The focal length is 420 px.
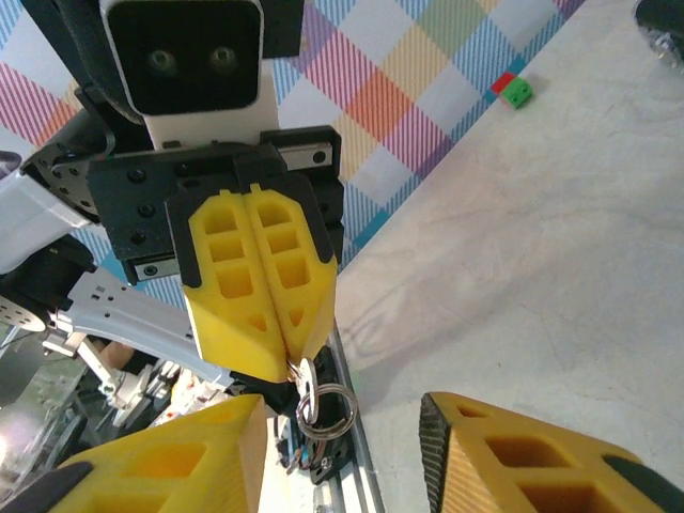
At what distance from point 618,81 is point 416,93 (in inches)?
12.30

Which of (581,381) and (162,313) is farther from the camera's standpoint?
(162,313)

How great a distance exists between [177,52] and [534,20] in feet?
2.46

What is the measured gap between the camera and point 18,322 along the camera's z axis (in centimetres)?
41.7

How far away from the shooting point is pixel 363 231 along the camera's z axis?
2.663 ft

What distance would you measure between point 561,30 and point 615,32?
112mm

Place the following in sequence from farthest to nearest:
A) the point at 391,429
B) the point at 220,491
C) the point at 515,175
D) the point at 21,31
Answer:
1. the point at 21,31
2. the point at 515,175
3. the point at 391,429
4. the point at 220,491

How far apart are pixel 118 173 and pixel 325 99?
0.59 meters

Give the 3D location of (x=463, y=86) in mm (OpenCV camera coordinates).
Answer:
(217, -295, 716)

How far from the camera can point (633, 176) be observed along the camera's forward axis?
0.39m

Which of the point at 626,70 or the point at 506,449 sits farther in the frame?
the point at 626,70

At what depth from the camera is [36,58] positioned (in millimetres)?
604

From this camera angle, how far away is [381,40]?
2.177ft

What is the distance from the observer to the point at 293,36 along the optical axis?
13.8 centimetres

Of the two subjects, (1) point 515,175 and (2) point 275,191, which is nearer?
(2) point 275,191

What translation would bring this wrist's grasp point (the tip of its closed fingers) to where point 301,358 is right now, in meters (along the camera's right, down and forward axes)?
(-0.012, -0.005, 0.033)

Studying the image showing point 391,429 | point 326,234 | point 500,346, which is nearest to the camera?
point 326,234

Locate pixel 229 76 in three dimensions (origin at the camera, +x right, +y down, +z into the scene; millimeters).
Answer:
(-35, -60, 137)

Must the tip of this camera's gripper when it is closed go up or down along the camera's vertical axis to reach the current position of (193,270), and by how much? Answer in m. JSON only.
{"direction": "up", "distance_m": 0.031}

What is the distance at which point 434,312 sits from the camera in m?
0.51

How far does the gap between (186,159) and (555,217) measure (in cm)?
40.0

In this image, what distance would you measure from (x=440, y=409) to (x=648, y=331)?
0.31 m

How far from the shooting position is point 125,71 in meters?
0.12

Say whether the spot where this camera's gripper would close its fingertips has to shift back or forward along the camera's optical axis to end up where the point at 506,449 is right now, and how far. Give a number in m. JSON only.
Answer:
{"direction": "back", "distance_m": 0.020}

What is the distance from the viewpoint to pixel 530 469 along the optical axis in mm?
61

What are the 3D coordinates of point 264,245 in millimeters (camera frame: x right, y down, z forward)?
(-24, -4, 139)

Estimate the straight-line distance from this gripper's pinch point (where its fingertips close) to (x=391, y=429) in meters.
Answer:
0.40
